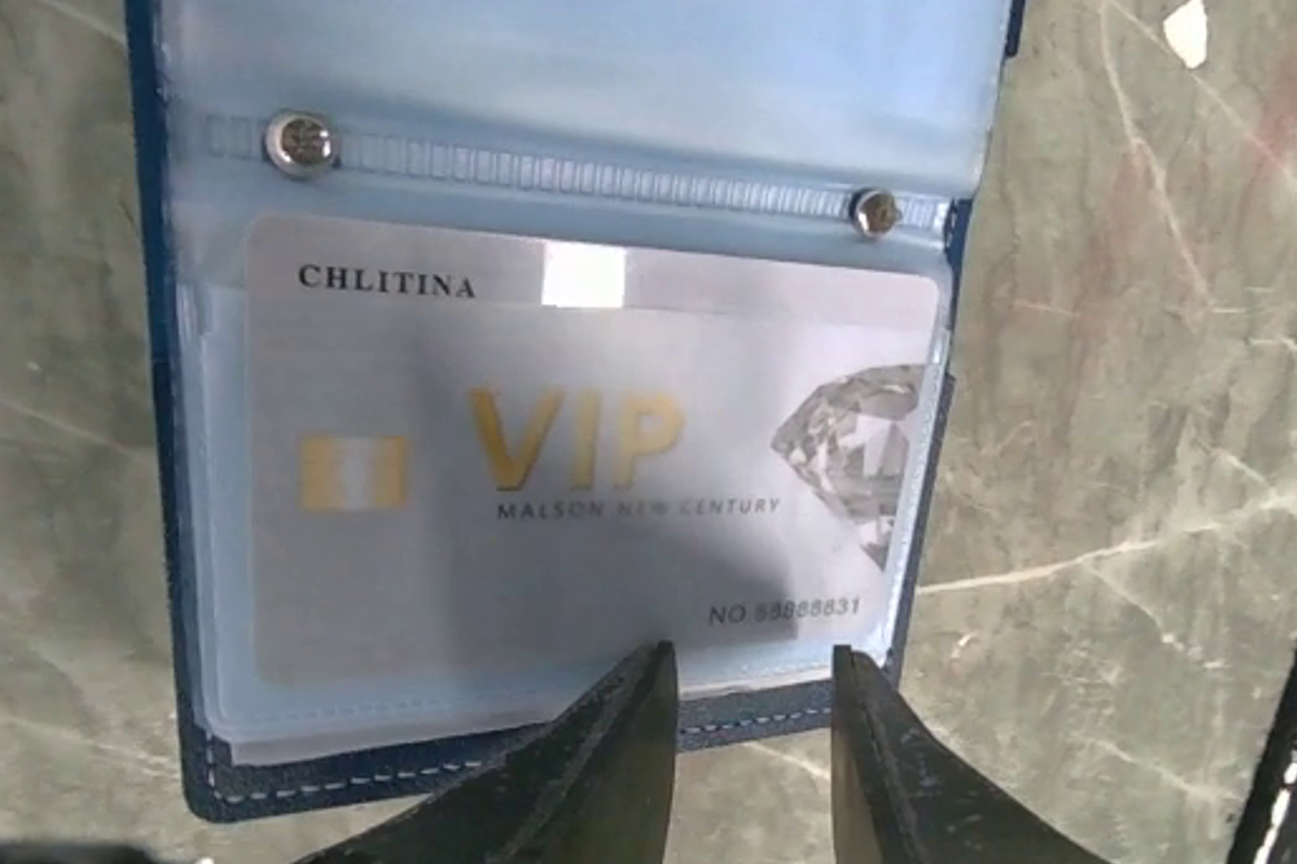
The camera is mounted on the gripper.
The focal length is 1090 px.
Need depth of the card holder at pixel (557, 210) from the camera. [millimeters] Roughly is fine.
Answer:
124 millimetres
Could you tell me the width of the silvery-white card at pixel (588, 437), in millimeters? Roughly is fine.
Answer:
53 millimetres
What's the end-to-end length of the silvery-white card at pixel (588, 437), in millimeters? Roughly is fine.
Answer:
85 millimetres
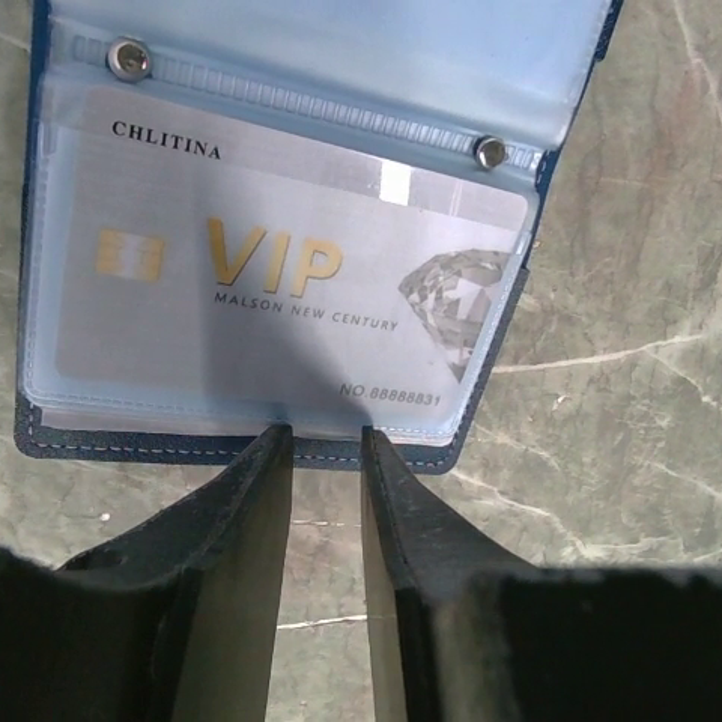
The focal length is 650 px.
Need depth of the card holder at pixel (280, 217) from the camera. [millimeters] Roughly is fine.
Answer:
120 millimetres
